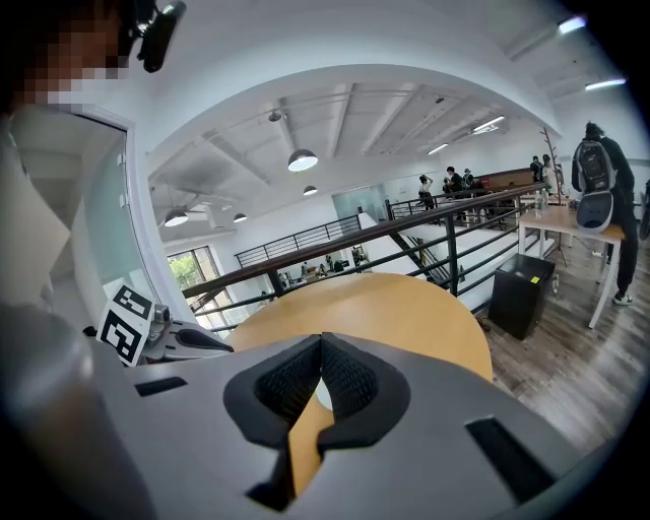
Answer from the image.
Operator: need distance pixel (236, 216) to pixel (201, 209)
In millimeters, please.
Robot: Around 2037 millimeters, point to point.
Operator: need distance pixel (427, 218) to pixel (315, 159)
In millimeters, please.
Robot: Around 2208 millimeters, point to point.
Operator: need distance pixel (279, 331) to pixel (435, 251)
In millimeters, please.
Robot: Around 5706 millimeters, point to point.
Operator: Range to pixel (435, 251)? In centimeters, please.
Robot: About 463.5 centimeters from the camera.
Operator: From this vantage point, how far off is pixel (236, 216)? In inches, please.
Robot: Close to 215.4 inches.
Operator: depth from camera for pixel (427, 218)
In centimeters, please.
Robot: The camera is 95.2 centimeters from pixel (427, 218).
